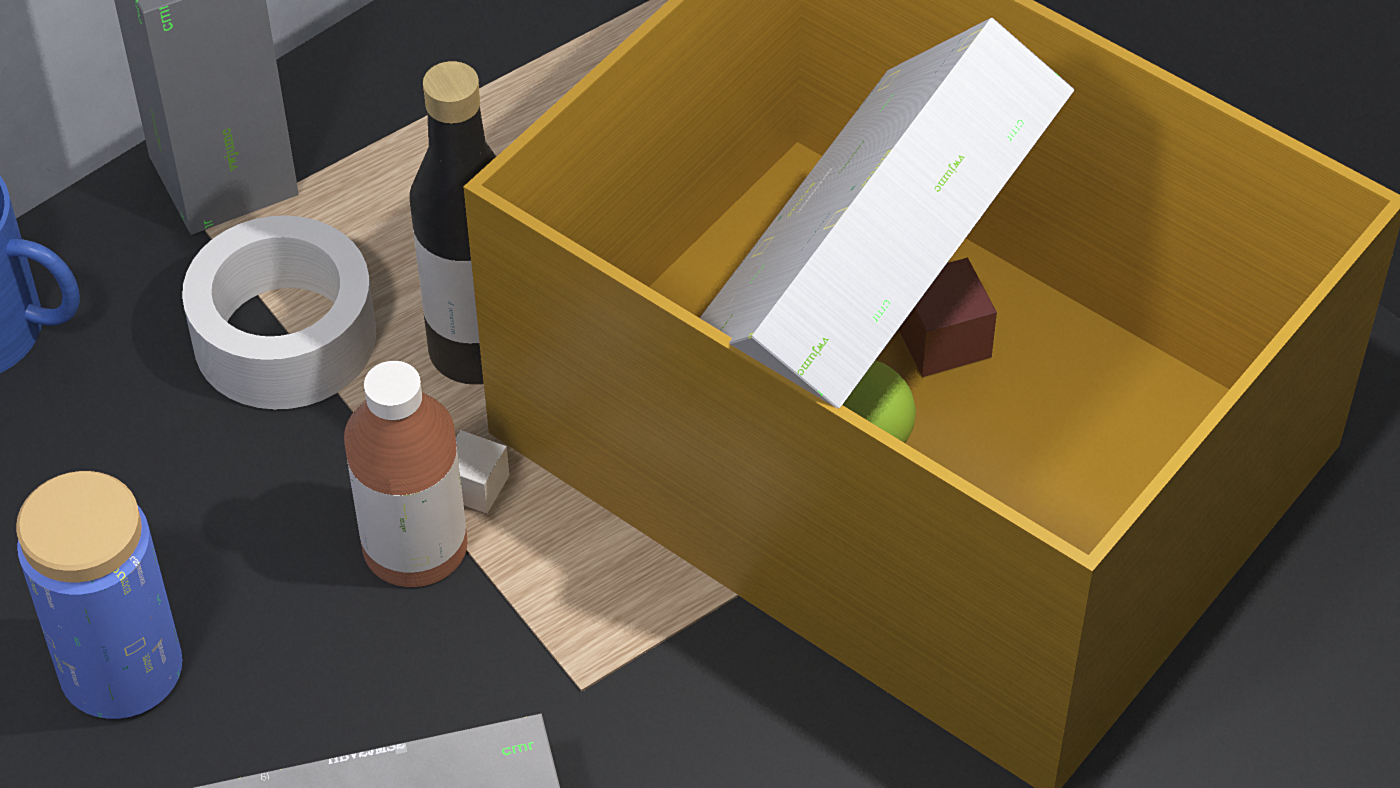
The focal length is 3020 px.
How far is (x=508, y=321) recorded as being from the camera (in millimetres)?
1672

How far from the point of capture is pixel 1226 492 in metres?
1.60

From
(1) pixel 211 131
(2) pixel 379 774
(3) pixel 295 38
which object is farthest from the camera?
(3) pixel 295 38

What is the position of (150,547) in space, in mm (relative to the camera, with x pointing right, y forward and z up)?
(-289, 1586, -81)

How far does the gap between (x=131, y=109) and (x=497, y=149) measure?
1.238 feet

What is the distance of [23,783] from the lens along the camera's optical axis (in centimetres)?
164.1

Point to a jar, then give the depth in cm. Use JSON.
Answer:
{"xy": [99, 594], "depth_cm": 156.4}

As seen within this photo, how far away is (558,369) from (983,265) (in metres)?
0.32

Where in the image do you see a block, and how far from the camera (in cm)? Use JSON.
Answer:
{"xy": [951, 321], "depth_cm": 176.8}

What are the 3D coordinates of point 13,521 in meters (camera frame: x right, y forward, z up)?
(-0.397, 1.746, -0.074)

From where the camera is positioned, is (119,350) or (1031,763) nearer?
(1031,763)

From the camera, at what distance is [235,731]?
1660mm

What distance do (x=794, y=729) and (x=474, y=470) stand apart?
239 millimetres

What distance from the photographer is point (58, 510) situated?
61.72 inches

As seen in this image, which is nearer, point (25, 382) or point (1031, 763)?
point (1031, 763)

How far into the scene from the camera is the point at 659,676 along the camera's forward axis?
1.68 m

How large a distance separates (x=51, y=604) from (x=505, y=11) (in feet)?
1.94

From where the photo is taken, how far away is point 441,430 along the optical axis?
163.8 cm

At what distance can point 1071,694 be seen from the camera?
1.54 m
